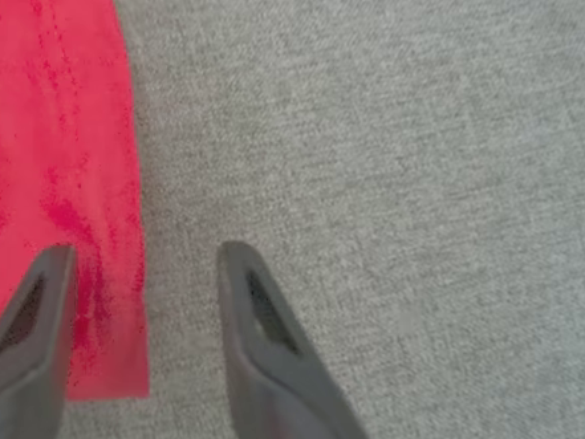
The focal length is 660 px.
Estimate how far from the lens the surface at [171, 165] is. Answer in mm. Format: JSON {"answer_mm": 138}
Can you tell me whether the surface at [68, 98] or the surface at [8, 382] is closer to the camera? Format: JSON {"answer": "surface at [8, 382]"}
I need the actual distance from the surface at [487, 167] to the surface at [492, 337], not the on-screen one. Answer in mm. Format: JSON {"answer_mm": 36}
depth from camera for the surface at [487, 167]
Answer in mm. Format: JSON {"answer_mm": 149}
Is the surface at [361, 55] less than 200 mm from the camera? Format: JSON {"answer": true}
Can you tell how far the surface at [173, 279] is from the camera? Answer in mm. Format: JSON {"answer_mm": 133}
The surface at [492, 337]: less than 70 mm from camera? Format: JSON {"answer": false}
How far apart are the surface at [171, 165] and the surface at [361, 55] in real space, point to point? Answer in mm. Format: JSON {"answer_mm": 49}
